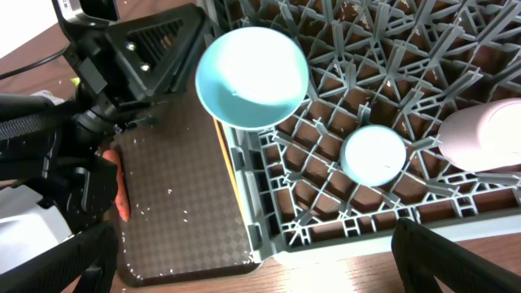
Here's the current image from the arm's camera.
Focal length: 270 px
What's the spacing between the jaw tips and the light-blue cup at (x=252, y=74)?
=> ~24.9 cm
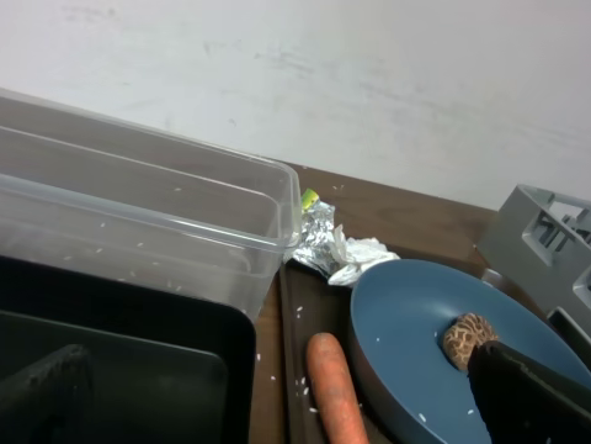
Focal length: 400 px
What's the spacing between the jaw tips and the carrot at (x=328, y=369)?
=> ~19.6 cm
